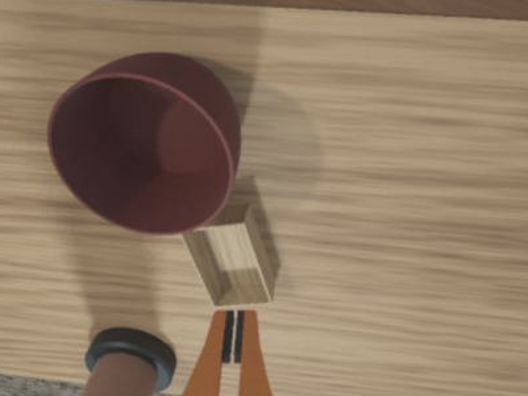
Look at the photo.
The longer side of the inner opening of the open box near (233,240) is 81 mm.
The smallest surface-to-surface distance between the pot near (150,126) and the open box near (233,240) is 27 mm.
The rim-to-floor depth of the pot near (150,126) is 57 mm.
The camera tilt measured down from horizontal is 53°.
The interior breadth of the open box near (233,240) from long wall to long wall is 47 mm.
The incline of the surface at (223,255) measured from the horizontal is 0°.
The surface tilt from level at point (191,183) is 76°.
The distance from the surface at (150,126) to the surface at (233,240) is 110 mm.
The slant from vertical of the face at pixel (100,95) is 15°.
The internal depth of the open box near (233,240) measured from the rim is 21 mm.
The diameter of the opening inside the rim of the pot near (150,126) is 100 mm.
